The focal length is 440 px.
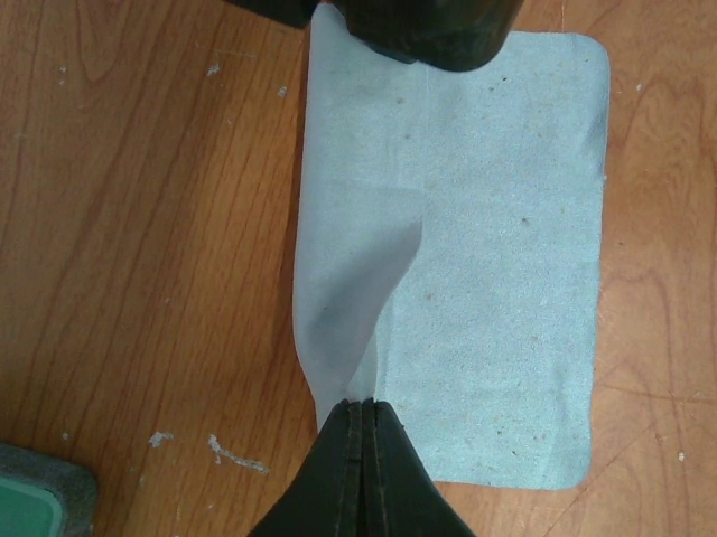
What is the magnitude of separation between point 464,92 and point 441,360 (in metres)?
0.083

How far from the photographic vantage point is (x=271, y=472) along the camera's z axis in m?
0.133

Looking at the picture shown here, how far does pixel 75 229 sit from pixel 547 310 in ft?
0.486

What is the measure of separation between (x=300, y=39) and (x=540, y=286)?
107mm

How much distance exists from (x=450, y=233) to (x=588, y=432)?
74 mm

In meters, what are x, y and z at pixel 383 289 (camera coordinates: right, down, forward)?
(0.009, 0.006, 0.133)

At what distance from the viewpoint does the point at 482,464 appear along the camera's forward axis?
0.131 metres

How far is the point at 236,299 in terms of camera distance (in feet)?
0.442

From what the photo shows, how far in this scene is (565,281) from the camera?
13.3cm

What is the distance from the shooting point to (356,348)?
0.431 ft

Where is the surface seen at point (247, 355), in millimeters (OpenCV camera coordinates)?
(-33, 26, 134)

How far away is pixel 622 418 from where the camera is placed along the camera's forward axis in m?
0.132

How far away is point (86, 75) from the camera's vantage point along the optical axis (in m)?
0.138

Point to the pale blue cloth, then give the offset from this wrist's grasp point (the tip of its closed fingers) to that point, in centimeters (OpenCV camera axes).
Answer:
[493, 224], offset (4.1, -4.9, 3.8)

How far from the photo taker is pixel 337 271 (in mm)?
133
